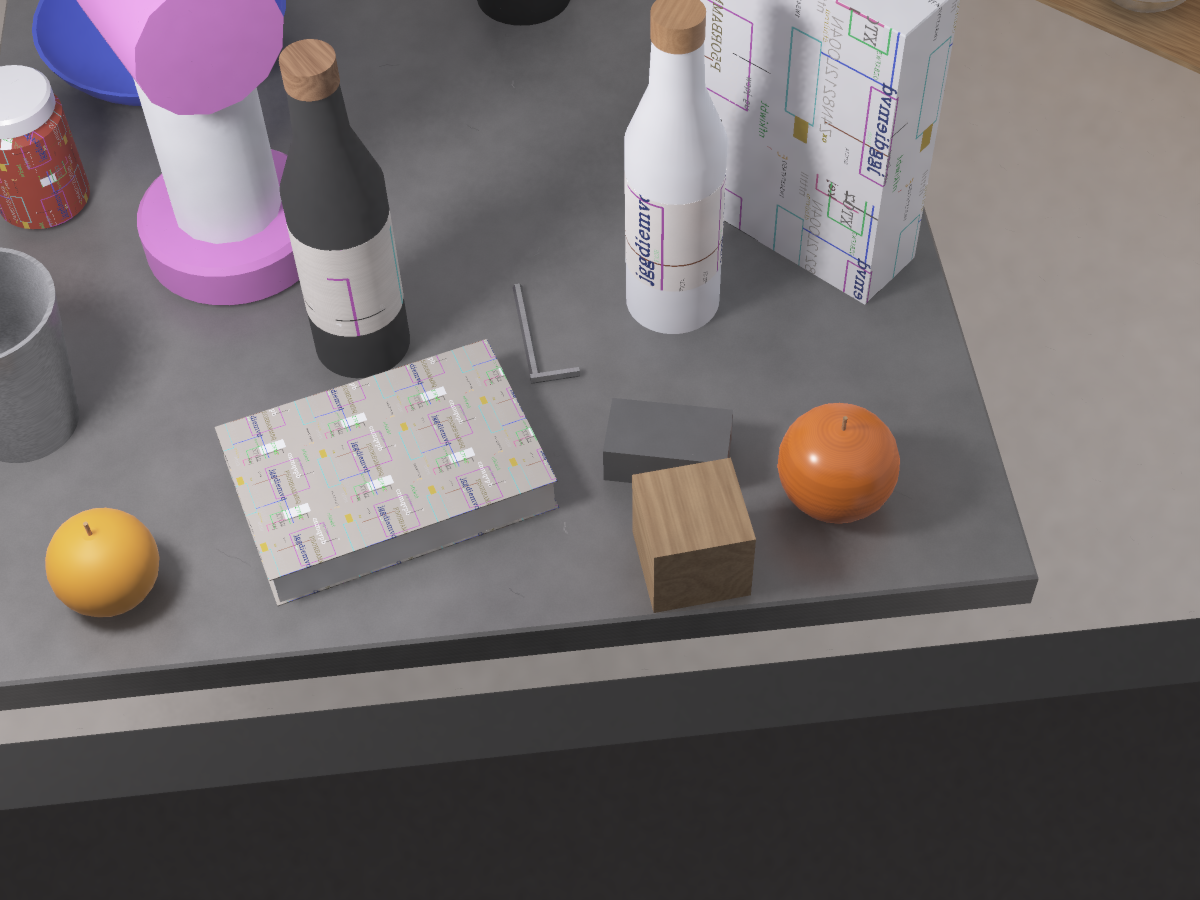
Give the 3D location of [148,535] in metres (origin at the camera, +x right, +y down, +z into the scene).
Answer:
(-0.252, 0.048, 0.980)

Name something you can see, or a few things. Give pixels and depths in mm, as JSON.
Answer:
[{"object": "book", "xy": [385, 470], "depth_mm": 1019}, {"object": "cube", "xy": [693, 535], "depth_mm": 952}]

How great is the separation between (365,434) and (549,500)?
0.116 meters

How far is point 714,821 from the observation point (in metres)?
0.526

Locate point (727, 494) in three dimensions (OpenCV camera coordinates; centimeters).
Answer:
(7.0, 2.5, 96.8)

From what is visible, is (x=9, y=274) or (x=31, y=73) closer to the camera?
(x=9, y=274)

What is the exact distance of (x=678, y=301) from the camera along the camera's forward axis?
1089mm

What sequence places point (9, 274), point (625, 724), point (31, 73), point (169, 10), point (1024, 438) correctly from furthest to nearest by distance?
1. point (1024, 438)
2. point (31, 73)
3. point (9, 274)
4. point (169, 10)
5. point (625, 724)

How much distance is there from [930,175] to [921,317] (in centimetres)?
125.5

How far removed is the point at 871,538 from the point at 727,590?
95 mm

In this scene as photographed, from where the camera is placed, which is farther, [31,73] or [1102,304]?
[1102,304]

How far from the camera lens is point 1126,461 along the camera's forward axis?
80.02 inches

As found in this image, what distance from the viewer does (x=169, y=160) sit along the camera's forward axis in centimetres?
107.1

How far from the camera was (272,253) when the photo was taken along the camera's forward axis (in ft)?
3.656

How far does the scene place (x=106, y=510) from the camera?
3.207 feet

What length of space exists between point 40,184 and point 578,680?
2.979ft

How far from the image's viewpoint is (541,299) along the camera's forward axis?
113.3 cm

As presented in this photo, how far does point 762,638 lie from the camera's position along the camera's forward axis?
6.234 ft
